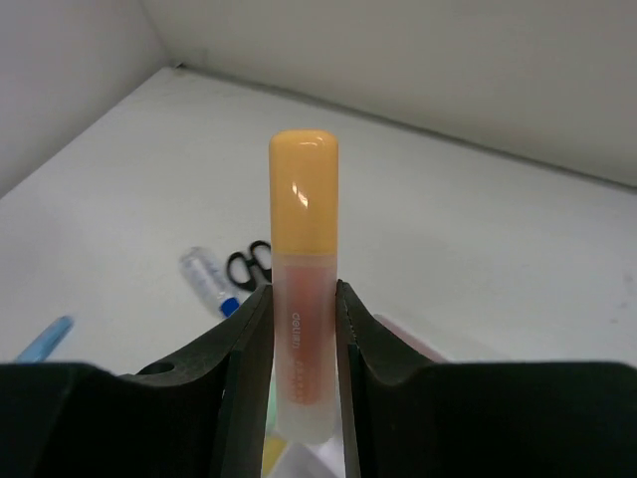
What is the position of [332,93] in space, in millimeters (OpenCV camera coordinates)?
(20, -240, 634)

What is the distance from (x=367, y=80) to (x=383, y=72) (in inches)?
1.29

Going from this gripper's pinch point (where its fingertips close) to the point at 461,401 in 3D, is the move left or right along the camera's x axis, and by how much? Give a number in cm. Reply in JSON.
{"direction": "right", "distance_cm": 1.7}

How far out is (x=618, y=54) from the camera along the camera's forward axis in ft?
1.24

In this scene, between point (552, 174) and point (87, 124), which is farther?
point (87, 124)

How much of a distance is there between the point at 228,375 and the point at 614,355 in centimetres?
41.2

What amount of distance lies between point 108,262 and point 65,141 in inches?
13.43

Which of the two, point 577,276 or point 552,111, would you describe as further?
point 552,111

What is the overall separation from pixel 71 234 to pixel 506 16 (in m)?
0.61

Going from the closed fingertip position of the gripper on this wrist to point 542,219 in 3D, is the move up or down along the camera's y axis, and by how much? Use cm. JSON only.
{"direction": "up", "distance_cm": 4.5}

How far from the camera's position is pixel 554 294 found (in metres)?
0.40

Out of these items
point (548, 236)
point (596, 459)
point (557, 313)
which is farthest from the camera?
point (548, 236)

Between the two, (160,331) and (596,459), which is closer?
(596,459)

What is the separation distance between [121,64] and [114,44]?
0.117ft

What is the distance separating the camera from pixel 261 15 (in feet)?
1.94

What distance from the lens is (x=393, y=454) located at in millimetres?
49

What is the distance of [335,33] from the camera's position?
1.778 ft

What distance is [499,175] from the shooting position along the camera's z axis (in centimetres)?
49.6

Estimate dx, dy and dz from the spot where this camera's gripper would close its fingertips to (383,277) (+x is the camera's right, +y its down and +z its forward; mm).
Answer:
(76, 21, 292)

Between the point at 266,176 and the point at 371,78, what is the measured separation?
0.686ft

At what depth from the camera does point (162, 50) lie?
0.81 m

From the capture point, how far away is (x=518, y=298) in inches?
15.83

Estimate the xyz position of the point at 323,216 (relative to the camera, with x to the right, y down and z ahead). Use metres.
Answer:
(0.001, -0.008, 0.130)

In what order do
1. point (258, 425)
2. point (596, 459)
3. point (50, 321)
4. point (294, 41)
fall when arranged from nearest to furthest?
point (596, 459), point (258, 425), point (50, 321), point (294, 41)

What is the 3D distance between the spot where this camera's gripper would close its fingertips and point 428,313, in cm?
29.0

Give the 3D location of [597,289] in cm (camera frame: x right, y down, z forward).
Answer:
(28.1, 4.8, 39.4)

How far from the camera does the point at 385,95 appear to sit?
575 millimetres
